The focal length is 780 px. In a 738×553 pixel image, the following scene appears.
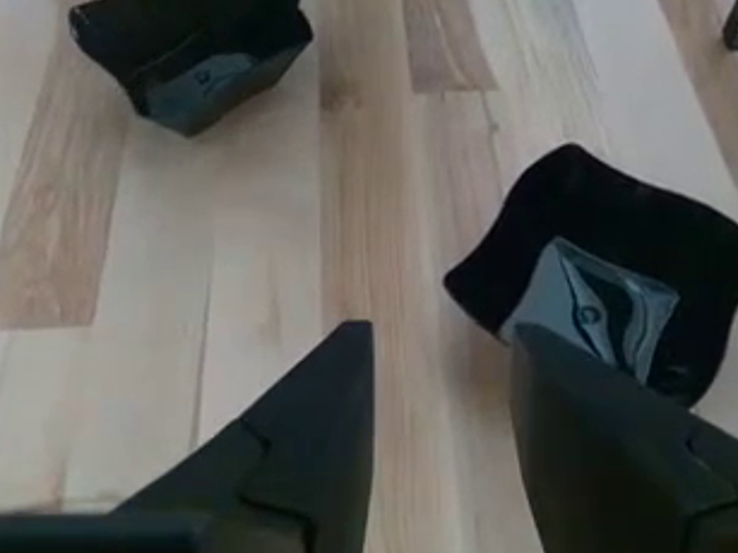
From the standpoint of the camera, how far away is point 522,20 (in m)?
0.39

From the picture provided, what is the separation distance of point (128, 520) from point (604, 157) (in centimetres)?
32.7

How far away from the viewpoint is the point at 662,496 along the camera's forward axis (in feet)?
0.21

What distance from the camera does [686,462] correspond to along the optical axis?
0.223ft

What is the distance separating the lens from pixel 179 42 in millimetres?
368

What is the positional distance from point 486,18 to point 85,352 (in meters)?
0.25

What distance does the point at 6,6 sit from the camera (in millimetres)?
399

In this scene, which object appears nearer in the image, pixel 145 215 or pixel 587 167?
pixel 587 167

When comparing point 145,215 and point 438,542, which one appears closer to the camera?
point 438,542

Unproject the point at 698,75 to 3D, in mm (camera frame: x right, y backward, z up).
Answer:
(155, -362, 95)

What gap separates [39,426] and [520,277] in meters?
0.18

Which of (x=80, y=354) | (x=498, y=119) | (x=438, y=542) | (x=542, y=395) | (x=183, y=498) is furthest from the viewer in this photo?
(x=498, y=119)

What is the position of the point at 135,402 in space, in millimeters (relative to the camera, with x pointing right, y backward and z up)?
(-83, -281, -44)

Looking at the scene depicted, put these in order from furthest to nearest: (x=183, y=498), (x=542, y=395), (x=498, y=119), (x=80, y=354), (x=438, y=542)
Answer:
(x=498, y=119)
(x=80, y=354)
(x=438, y=542)
(x=542, y=395)
(x=183, y=498)

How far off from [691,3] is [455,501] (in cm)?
28.4

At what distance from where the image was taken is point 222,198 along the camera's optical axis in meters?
0.33

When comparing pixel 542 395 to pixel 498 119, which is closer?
pixel 542 395

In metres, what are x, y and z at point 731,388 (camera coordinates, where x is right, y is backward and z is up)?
(0.128, -0.280, -0.039)

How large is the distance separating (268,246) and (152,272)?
4.6 cm

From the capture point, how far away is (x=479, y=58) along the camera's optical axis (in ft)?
1.22

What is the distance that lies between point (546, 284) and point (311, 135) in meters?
0.12

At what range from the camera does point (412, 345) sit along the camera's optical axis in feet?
0.96

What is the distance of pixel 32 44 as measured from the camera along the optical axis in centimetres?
38.2
